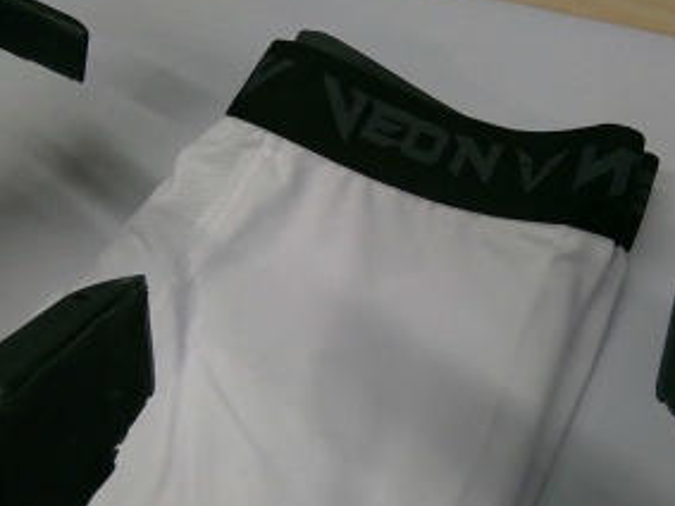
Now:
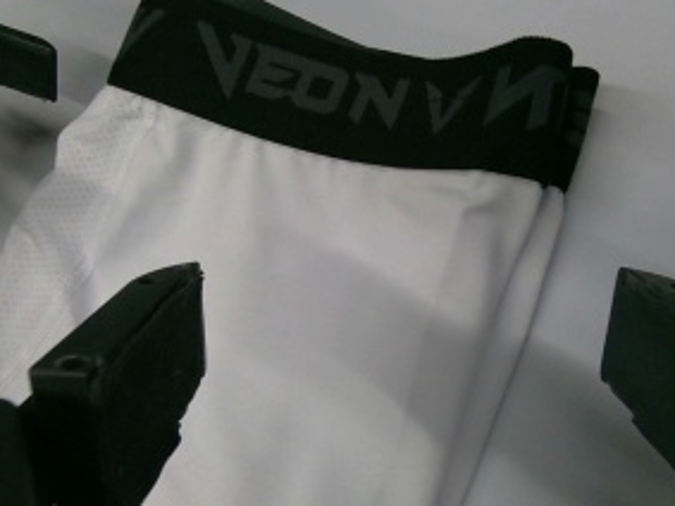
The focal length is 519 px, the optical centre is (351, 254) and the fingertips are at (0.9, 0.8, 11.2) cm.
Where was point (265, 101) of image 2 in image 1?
[377, 147]
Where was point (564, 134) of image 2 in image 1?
[632, 205]
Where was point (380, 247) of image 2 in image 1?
[471, 281]
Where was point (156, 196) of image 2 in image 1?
[266, 216]
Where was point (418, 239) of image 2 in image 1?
[508, 278]
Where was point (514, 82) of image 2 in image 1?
[599, 158]
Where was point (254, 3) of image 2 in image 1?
[373, 66]
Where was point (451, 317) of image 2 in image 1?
[534, 345]
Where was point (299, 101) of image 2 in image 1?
[406, 150]
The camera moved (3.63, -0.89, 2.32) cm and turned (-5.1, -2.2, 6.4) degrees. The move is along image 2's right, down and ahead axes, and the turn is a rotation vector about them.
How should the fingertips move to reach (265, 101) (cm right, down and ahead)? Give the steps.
Match in image 1: (377, 147)
Lens distortion: small
Corrected for the turn = (377, 147) rotated by (5.1, 2.2, -6.4) degrees = (383, 94)
Parallax in x = 383 − 265 = 118 px
Pixels from centre = 383 − 351 = 32 px
Depth = (focal length × move right − pixels from centre × move ahead) ÷ parallax = (519 × 3.63 − 32 × 2.32) ÷ 118 = (1883.97 − 74.24) ÷ 118 = 1809.73 ÷ 118 = 15.3 cm
Right of the camera = (x − centre x) × depth ÷ focal length = (265 − 351) × 15.3 ÷ 519 = -2.5 cm
Down from the camera = (y − centre y) × depth ÷ focal length = (101 − 254) × 15.3 ÷ 519 = -4.5 cm
Offset = (right, down, depth) − fingertips = (-2.5, -4.5, 15.3) − (0.9, 0.8, 11.2) = (-3.4, -5.3, 4.1) cm
Between the fingers? no
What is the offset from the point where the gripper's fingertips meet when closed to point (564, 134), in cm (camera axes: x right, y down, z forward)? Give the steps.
Match in image 1: (632, 205)
Lens distortion: small
Corrected for the turn = (632, 205) rotated by (5.1, 2.2, -6.4) degrees = (653, 123)
Parallax in x = 653 − 564 = 89 px
Pixels from centre = 653 − 351 = 302 px
Depth = (focal length × move right − pixels from centre × move ahead) ÷ parallax = (519 × 3.63 − 302 × 2.32) ÷ 89 = (1883.97 − 700.64) ÷ 89 = 1183.33 ÷ 89 = 13.3 cm
Right of the camera = (x − centre x) × depth ÷ focal length = (564 − 351) × 13.3 ÷ 519 = 5.5 cm
Down from the camera = (y − centre y) × depth ÷ focal length = (134 − 254) × 13.3 ÷ 519 = -3.1 cm
Offset = (right, down, depth) − fingertips = (5.5, -3.1, 13.3) − (0.9, 0.8, 11.2) = (4.6, -3.9, 2.1) cm
Between the fingers? no
